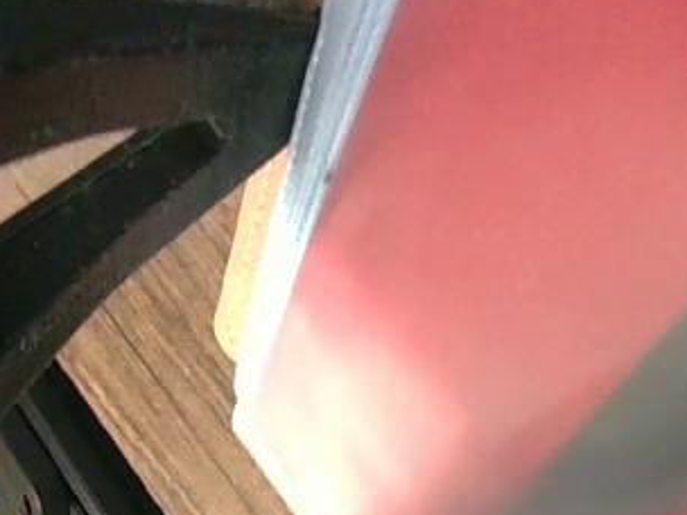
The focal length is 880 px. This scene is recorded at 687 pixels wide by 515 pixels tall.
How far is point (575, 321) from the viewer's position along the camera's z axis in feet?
0.240

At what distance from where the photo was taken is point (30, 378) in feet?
0.331

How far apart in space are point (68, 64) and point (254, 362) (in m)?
0.054

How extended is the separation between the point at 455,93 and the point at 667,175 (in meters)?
0.021

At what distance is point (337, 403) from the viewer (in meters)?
0.105

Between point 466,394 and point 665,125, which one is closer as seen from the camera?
point 665,125

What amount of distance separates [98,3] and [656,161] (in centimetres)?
4.9

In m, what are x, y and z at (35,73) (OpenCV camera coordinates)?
(-0.024, -0.014, 0.074)

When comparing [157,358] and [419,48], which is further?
[157,358]

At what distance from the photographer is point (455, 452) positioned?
91 millimetres

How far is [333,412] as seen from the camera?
0.106 metres

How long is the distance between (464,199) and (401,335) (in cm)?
1.9

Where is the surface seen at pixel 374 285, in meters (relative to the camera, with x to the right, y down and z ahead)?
(0.003, 0.003, 0.093)

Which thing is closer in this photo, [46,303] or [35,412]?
[46,303]

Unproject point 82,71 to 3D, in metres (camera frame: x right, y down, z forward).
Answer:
(-0.022, -0.015, 0.078)

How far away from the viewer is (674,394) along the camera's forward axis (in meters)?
0.068

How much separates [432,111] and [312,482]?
57 mm

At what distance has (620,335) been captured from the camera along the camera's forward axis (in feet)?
0.230

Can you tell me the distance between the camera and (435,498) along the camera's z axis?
96mm

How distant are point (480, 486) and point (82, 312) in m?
0.049

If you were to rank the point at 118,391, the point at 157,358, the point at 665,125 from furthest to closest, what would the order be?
the point at 118,391
the point at 157,358
the point at 665,125

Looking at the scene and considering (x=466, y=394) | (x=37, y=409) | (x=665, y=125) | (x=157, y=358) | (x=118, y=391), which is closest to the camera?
(x=665, y=125)

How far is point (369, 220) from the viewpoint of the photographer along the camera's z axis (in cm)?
9.0
